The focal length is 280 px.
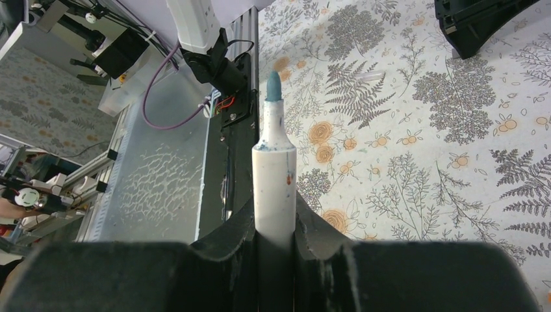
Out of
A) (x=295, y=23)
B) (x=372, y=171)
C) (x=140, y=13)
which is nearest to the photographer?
(x=372, y=171)

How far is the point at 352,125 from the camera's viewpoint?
1.330 feet

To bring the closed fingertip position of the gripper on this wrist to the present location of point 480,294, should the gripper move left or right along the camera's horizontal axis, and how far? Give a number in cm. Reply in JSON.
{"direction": "right", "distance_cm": 2.3}

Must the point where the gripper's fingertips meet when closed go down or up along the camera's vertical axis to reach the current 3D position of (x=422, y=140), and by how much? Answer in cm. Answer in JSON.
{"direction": "up", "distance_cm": 4.1}

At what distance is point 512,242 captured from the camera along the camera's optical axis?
9.84 inches

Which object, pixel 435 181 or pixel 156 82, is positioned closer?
pixel 435 181

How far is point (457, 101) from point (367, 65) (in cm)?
15.1

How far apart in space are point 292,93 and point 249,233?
1.474ft

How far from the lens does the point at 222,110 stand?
0.597 metres

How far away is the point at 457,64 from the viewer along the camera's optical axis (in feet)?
1.174

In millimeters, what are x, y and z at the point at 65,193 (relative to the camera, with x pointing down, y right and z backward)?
(111, -687, -900)

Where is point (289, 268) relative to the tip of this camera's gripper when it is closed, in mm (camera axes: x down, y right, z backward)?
(18, 5, 56)

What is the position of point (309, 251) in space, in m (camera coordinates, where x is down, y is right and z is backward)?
(0.023, 0.008, -0.070)

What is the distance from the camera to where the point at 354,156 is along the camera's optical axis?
380mm

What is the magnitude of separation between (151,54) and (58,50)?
1862 millimetres

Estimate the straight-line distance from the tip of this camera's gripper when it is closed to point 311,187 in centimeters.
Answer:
25.2

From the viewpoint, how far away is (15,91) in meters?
1.867

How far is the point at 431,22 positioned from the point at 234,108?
368 millimetres

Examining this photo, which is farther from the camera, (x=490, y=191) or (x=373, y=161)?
(x=373, y=161)

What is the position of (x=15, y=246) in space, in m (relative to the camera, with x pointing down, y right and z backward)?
(0.834, -2.508, -2.655)

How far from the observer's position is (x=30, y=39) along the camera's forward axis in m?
2.016

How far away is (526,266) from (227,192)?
0.388 metres

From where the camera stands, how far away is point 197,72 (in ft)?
1.728

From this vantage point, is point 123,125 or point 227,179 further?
point 123,125

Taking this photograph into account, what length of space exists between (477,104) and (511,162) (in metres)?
0.079

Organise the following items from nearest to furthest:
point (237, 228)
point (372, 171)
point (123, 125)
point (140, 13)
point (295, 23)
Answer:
point (237, 228)
point (372, 171)
point (295, 23)
point (140, 13)
point (123, 125)

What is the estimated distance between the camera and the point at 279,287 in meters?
0.094
